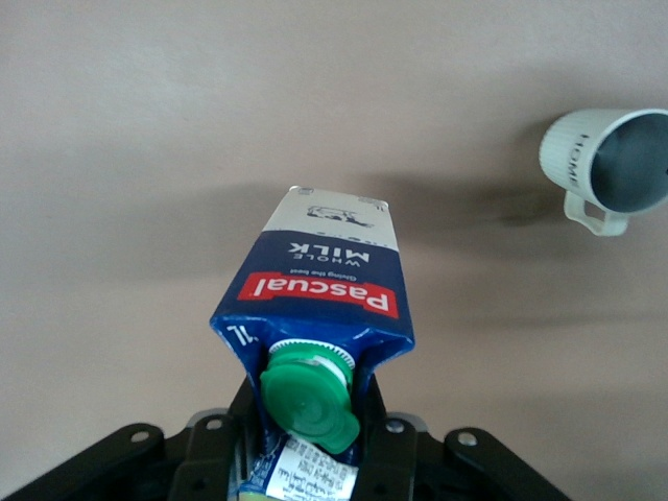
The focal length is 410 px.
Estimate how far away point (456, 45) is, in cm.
37.7
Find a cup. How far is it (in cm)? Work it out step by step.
Location: (606, 156)
Edges: (603, 110), (603, 235)
Size in pixels = 235 − 110 = 125 px
Real size ≈ 10.9 cm
Distance = focal length × real size ÷ size in pixels = 410 × 10.9 ÷ 125 = 35.8 cm
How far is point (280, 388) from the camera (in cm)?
12.3
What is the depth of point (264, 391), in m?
0.13
